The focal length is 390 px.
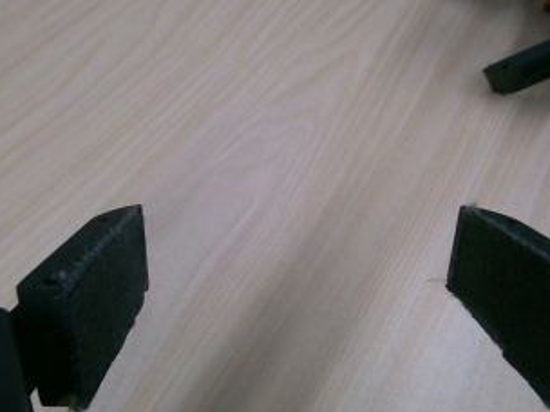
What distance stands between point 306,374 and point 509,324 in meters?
0.104

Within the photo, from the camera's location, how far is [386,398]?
16.5 cm

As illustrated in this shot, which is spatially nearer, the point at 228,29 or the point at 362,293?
the point at 362,293

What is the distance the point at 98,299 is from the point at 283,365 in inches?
4.49

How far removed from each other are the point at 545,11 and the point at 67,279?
0.347 metres

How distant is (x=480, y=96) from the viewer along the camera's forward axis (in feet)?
0.795

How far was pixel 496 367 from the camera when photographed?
0.567 feet

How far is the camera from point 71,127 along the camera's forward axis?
8.55 inches

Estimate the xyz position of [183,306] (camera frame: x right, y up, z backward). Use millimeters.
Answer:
(-41, -45, -177)

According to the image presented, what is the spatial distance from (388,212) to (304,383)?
3.66 inches

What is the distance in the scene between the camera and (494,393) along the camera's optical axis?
0.553 ft

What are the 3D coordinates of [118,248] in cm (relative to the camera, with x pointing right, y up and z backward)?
(-3.3, -0.9, -8.2)

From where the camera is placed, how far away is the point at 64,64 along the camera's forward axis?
23.8cm

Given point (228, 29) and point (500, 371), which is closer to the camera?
point (500, 371)

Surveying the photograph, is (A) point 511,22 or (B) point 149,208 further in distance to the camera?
(A) point 511,22

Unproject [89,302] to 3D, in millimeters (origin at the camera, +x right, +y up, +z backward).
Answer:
(-34, -17, -70)

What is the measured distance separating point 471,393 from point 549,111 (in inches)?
6.94

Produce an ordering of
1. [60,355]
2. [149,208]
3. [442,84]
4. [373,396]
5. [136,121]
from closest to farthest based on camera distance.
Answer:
[60,355]
[373,396]
[149,208]
[136,121]
[442,84]

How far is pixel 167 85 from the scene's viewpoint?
234mm

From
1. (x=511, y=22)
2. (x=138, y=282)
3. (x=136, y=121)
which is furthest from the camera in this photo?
(x=511, y=22)

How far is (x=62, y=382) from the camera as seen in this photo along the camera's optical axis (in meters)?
0.066

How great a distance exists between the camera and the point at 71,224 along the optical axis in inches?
7.52
